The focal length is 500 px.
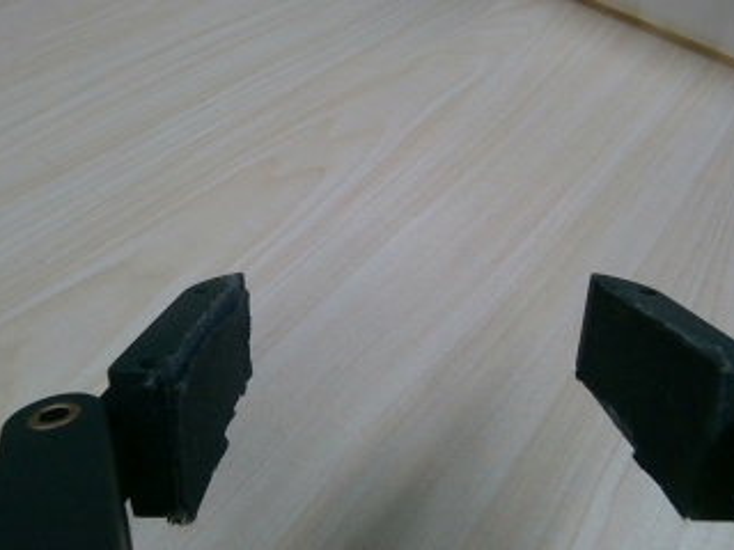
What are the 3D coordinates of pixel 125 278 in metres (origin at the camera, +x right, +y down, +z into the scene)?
(-0.090, 0.001, 0.186)

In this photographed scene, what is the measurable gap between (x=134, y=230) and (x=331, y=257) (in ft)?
0.264

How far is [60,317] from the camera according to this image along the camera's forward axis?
0.574 ft

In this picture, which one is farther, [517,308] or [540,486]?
[517,308]

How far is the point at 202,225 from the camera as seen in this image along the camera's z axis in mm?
202

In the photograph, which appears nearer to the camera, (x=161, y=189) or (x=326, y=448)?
(x=326, y=448)

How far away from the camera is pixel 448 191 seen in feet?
0.710

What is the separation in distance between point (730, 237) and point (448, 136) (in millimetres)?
128

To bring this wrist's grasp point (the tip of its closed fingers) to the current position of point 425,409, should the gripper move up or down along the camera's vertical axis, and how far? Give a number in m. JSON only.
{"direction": "down", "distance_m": 0.035}

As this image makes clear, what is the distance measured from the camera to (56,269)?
0.187m

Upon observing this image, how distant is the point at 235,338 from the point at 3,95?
0.248 metres

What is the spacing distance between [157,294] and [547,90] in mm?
218

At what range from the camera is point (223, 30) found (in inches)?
11.57

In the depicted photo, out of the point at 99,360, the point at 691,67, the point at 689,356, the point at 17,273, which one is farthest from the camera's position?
the point at 691,67

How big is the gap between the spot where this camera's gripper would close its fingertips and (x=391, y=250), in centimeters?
8.4

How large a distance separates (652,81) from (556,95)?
60 millimetres

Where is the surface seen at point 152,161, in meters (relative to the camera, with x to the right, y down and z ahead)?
(-0.096, -0.051, 0.224)

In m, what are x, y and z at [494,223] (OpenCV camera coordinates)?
(0.053, -0.021, 0.205)

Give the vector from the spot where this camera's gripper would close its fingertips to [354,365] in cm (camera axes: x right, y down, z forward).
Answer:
(-1.5, 2.3, 5.3)

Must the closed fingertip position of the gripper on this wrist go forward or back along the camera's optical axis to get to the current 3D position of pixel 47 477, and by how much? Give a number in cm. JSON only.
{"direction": "back", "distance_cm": 5.8}

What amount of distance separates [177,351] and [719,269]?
8.10 inches

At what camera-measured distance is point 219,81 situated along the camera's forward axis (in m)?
0.262

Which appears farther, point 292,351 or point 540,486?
point 292,351

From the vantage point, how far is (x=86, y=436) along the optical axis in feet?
0.204

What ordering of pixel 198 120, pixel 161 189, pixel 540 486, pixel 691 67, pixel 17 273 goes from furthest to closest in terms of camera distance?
1. pixel 691 67
2. pixel 198 120
3. pixel 161 189
4. pixel 17 273
5. pixel 540 486

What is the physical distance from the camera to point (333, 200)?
211 mm

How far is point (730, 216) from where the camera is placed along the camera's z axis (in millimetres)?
210
